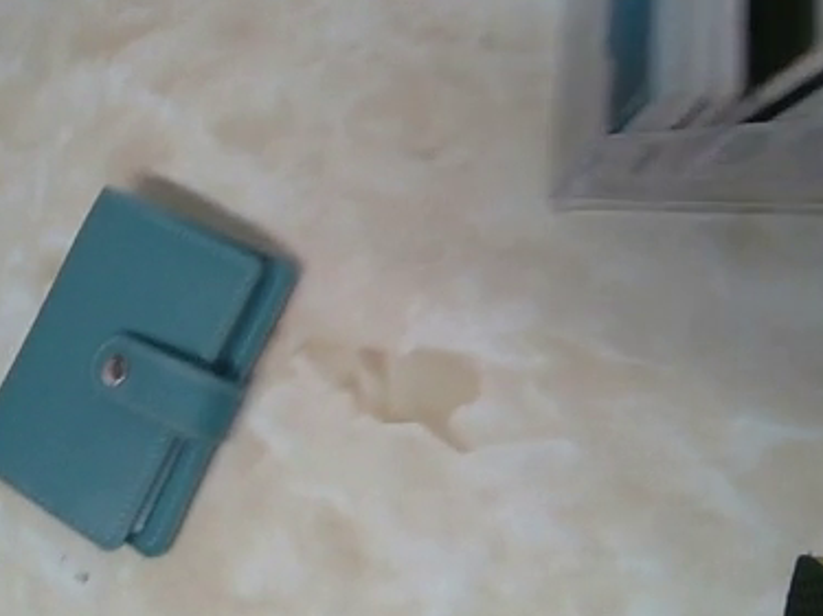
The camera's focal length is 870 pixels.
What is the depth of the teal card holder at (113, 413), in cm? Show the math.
Real size ≈ 10.4 cm
Edge pixels: (59, 517), (206, 228)
Size in pixels = √((206 - 59)² + (517 - 228)²) = 324 px
Depth = focal length × real size / size in pixels = 870 × 10.4 / 324 = 27.9 cm
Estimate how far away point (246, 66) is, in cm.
31.7
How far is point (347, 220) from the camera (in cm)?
28.8
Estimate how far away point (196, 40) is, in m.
0.328
